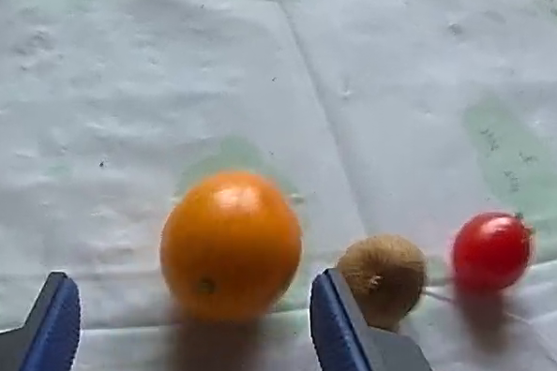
Compared to the small red tomato at column 492, row 252, does the small fuzzy brown kiwi lie to the left or the right in this wrist-camera image?
left

Is the round orange fruit at column 232, row 245 less broad than 2.6 inches? Reply YES or NO.
YES

Can you tell me if the small fuzzy brown kiwi is right or left of the round orange fruit at column 232, row 245 in this shot?
right

